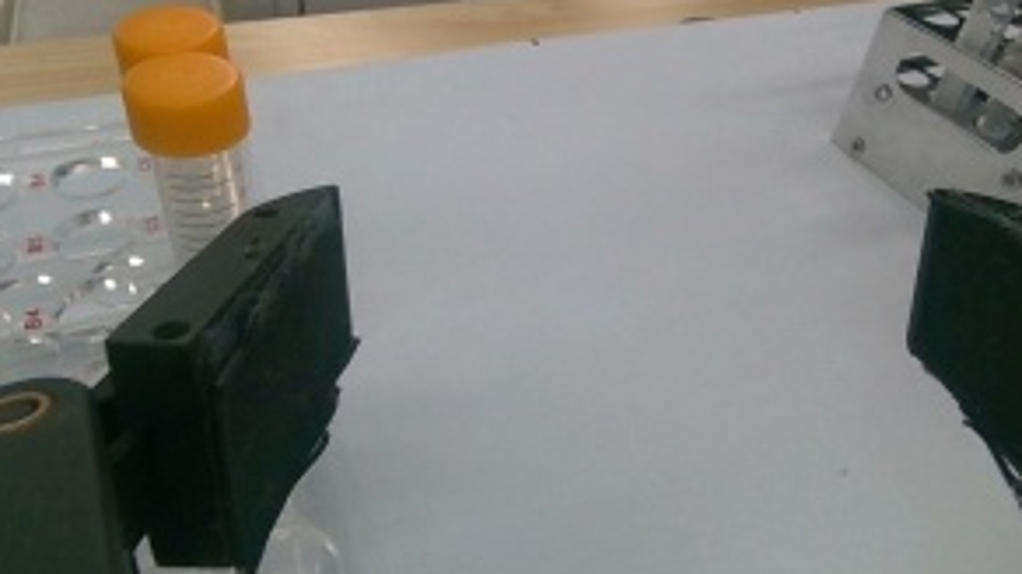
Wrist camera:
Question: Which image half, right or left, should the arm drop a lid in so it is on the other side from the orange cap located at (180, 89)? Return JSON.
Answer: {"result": "right"}

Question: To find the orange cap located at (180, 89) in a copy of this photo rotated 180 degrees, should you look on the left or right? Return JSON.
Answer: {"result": "right"}

